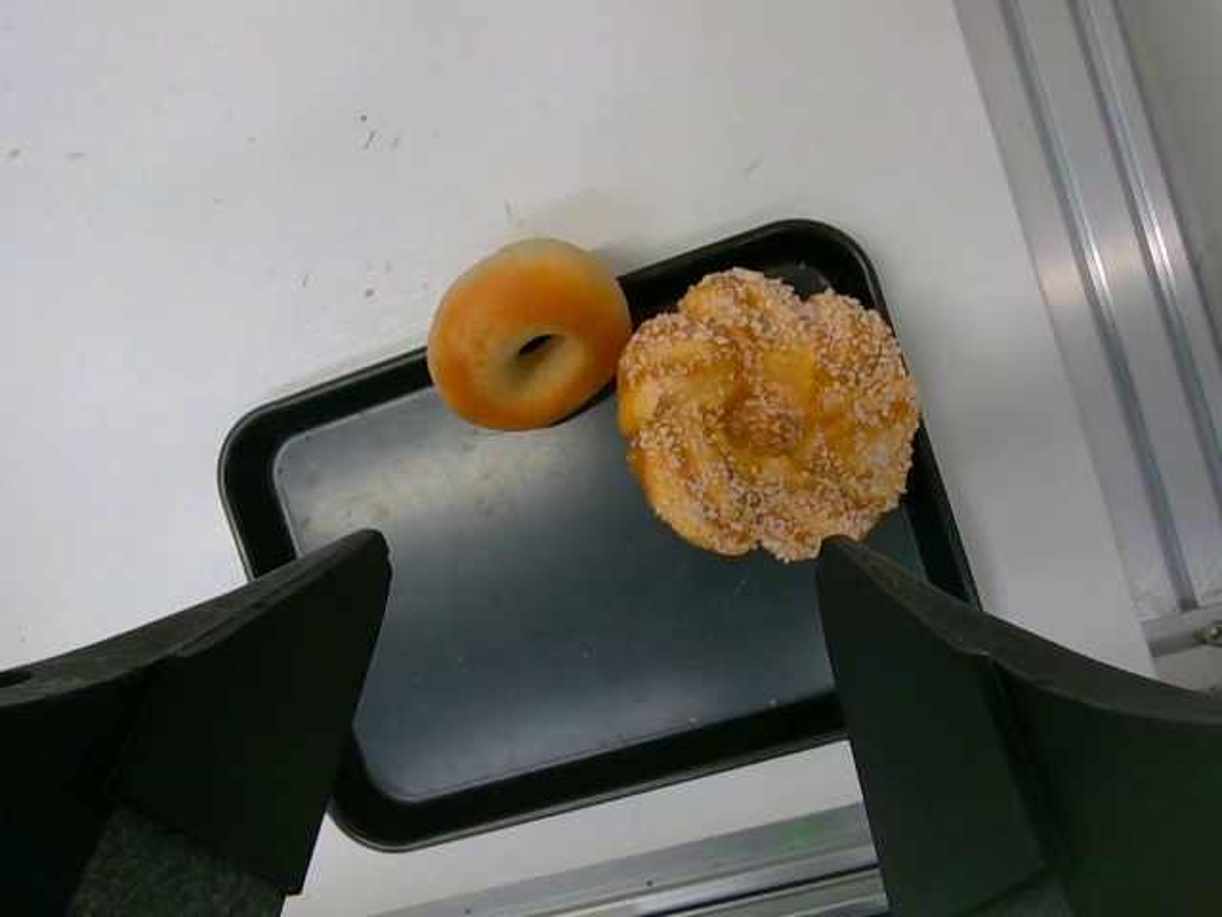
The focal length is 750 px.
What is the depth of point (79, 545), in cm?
41.8
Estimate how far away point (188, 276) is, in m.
0.402
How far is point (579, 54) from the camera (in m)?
0.371
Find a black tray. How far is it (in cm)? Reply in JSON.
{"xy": [569, 658], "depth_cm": 38.5}
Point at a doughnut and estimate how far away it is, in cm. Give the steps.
Position in the image: (531, 329)
Opposite edges: (439, 390), (615, 282)
Apparent size = √((615 − 439)² + (390 − 282)²) = 206 px
Actual size ≈ 9.2 cm
Distance = focal length × actual size / apparent size = 750 × 9.2 / 206 = 33.5 cm
